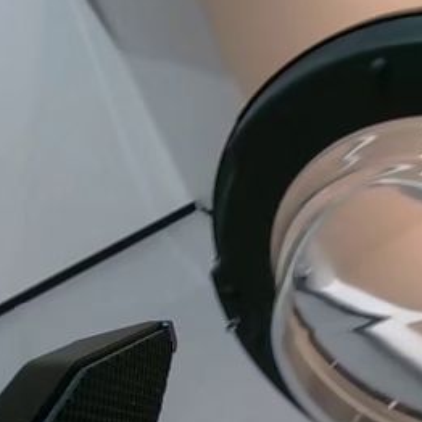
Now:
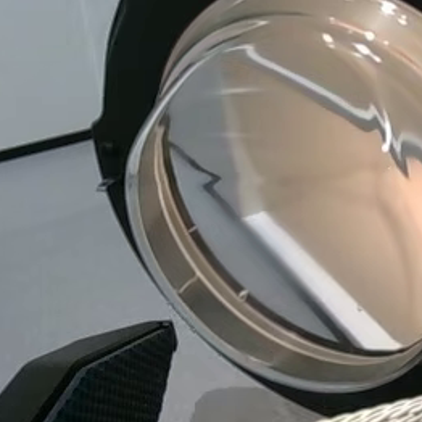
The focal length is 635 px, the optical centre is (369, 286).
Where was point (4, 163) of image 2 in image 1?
[75, 273]
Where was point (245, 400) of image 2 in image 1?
out of view
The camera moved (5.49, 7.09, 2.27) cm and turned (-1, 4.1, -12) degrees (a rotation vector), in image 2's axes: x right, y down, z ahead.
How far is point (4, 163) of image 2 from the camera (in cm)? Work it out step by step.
In image 1: (75, 273)
Lens distortion: too large to triangulate
Depth ~ 153.0 cm
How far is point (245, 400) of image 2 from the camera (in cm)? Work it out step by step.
In image 1: out of view, so can't triangulate
Depth ~ 83.8 cm
